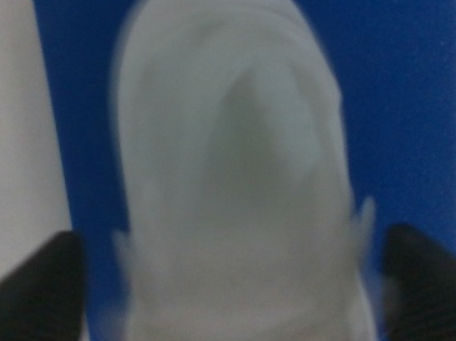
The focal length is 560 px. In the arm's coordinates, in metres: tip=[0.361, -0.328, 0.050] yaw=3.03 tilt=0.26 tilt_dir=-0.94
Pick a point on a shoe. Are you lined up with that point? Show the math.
Shoe: pixel (237, 143)
Going straight down, the gripper lands at: (248, 229)
Error right in the picture ≈ -0.001 m
Error up in the picture ≈ 0.022 m
Picture right, in the arm's axes = (cos(yaw), sin(yaw)) = (cos(3.03), sin(3.03)) = (-0.994, 0.111)
Picture up, in the arm's axes = (-sin(yaw), cos(yaw)) = (-0.111, -0.994)
Move = error right * picture right + error up * picture up = -0.001 * (-0.994, 0.111) + 0.022 * (-0.111, -0.994) = (-0.001, -0.022) m
Target = tip + move = (0.361, -0.328) + (-0.001, -0.022) = (0.360, -0.350) m
Distance to move = sqrt((-0.001)^2 + (-0.022)^2) = 0.022 m
Lined up (within 0.02 m)? 0.022 >= 0.02, so no
